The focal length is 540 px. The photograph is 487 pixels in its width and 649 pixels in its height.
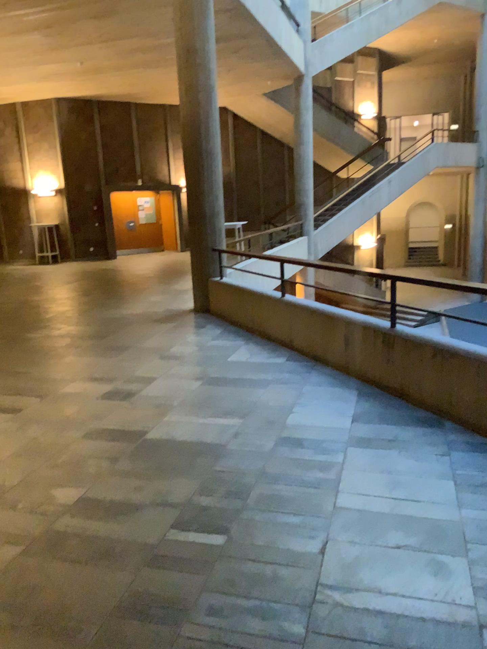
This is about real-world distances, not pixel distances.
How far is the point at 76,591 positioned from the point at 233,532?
0.74 metres

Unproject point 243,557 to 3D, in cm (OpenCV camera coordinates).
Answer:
(0, 106, 238)

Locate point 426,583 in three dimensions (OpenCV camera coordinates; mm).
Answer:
(740, 1071, 2170)

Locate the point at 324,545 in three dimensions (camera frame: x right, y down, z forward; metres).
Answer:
(0.37, 1.03, 2.44)

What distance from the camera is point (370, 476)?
301 cm

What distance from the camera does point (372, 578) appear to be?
2.21 meters

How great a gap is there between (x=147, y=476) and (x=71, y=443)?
0.77 meters

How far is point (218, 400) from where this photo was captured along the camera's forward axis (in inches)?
171

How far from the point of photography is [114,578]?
7.50 ft

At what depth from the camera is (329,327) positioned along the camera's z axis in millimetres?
4988

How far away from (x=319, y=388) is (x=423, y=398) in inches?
35.0

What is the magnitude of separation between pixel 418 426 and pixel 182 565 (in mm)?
1985

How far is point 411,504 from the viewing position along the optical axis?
2721mm

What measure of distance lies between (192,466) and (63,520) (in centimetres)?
81

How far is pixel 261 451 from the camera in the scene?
11.2 ft

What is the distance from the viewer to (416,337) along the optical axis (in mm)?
3996

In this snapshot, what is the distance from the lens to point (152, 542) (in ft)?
8.24

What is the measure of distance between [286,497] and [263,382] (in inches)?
74.4
